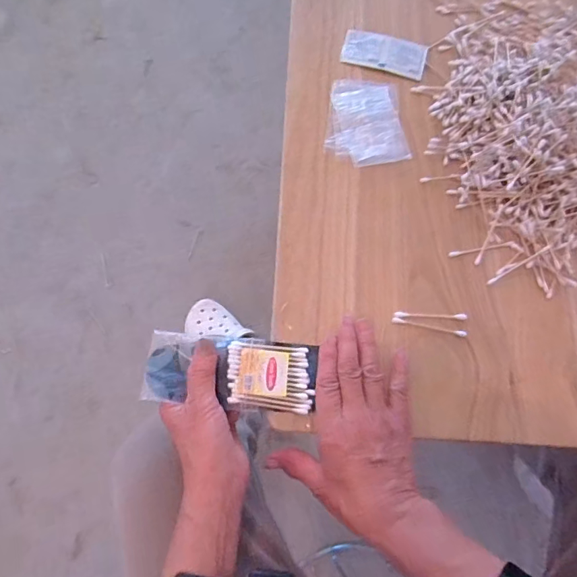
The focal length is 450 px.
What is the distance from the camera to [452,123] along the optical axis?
1.650 feet

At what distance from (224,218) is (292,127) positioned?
1.555 ft

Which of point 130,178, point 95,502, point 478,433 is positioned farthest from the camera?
point 130,178

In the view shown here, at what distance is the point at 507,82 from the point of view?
1.646 ft

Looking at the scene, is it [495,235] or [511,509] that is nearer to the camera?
[495,235]

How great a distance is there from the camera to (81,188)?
1.032m

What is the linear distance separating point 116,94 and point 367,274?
94.9 centimetres

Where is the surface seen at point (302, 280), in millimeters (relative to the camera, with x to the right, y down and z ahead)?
(14, -8, 446)

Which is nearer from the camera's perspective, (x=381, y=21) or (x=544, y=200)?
(x=544, y=200)

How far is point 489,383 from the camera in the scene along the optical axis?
1.377 feet

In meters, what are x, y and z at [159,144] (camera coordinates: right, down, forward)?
(-0.309, -0.345, 1.079)

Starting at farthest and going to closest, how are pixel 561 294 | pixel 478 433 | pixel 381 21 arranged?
1. pixel 381 21
2. pixel 561 294
3. pixel 478 433

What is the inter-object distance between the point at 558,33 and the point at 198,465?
636mm

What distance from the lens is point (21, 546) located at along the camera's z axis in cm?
79.6

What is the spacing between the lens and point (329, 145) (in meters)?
0.495

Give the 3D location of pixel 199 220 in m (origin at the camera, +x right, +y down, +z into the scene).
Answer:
(-0.195, -0.148, 0.985)

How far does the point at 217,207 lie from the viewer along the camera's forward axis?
970 millimetres

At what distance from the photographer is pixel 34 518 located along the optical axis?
0.808 m

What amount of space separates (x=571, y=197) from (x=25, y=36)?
1.299 metres

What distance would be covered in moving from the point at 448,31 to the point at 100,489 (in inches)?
36.28

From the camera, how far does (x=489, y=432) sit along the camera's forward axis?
40.7cm

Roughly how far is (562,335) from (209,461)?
353 millimetres

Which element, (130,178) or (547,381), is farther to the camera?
(130,178)
